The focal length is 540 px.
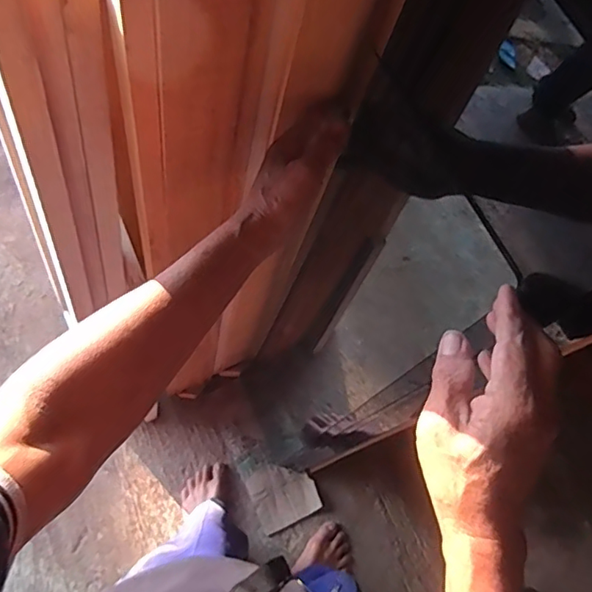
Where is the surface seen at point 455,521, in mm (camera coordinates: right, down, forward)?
(96, 135, 322)

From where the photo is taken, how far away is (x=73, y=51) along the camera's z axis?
1.427ft

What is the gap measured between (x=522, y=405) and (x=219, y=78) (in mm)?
315

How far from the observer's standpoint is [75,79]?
0.461 meters

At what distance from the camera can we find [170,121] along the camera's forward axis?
44.4cm

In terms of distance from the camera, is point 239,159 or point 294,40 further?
point 239,159

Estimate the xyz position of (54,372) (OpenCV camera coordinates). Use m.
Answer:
(-0.162, 0.052, 0.361)

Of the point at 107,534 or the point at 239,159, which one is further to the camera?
the point at 107,534

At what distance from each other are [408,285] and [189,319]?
4.699ft

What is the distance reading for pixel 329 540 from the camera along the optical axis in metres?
1.231

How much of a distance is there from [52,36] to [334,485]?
43.80 inches

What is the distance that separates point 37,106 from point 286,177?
220mm

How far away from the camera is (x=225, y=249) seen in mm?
431

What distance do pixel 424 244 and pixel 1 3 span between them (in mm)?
1676

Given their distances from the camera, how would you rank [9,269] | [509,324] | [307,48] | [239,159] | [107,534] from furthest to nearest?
[9,269]
[107,534]
[239,159]
[307,48]
[509,324]

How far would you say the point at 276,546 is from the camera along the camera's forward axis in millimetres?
1258

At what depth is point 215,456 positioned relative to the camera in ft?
4.303

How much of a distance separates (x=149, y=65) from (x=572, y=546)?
1393 mm

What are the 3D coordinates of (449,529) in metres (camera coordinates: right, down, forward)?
(0.093, 0.141, 0.324)

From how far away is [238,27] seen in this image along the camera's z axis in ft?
1.238

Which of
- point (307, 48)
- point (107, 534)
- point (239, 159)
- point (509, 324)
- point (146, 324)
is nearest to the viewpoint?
point (509, 324)

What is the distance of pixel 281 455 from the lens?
1.325 metres

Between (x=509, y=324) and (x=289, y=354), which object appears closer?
(x=509, y=324)
